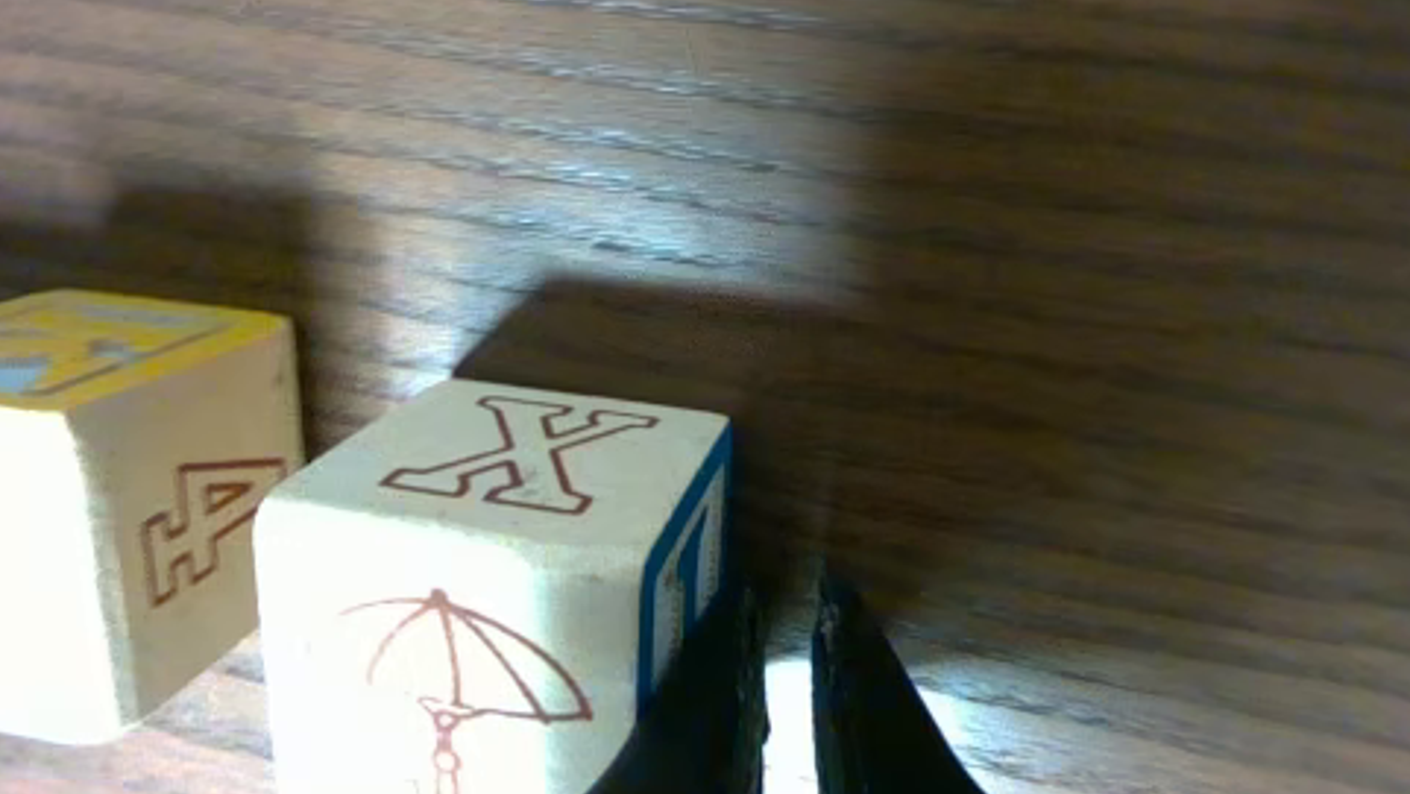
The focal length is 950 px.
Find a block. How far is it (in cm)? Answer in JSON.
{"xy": [71, 449], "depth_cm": 7.5}
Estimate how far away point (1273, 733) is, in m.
0.09
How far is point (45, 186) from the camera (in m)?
0.10
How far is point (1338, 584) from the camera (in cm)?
8.7
